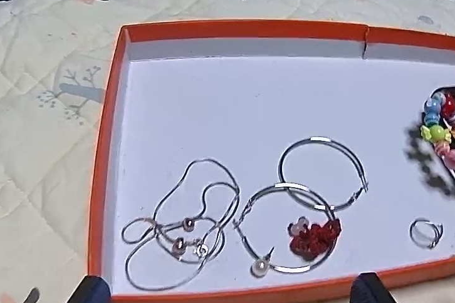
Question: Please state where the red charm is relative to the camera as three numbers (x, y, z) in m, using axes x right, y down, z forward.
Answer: (0.040, 0.029, 0.182)

